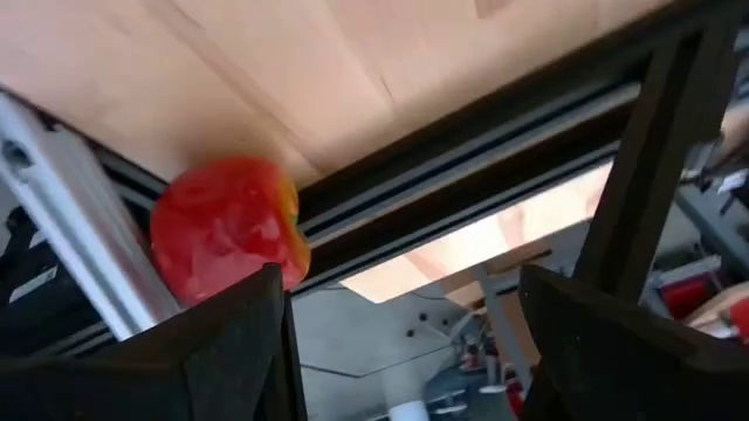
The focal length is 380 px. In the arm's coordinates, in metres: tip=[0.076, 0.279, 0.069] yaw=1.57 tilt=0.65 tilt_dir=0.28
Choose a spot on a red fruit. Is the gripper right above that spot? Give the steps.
Red fruit: pixel (228, 228)
Where the gripper would land: (357, 93)
Error right in the image ~ -0.056 m
Error up in the image ~ -0.018 m
Image right, in the arm's axes = (cos(yaw), sin(yaw)) = (cos(1.57), sin(1.57)) = (0.001, 1.000)
Image up, in the arm's axes = (-sin(yaw), cos(yaw)) = (-1.000, 0.001)
Move = error right * image right + error up * image up = -0.056 * (0.001, 1.000) + (-0.018) * (-1.000, 0.001) = (0.018, -0.056) m
Target = tip + move = (0.076, 0.279) + (0.018, -0.056) = (0.094, 0.223) m
Distance to move = sqrt(0.018**2 + (-0.056)**2) = 0.059 m
Lined up (within 0.02 m)? 0.059 >= 0.02, so no
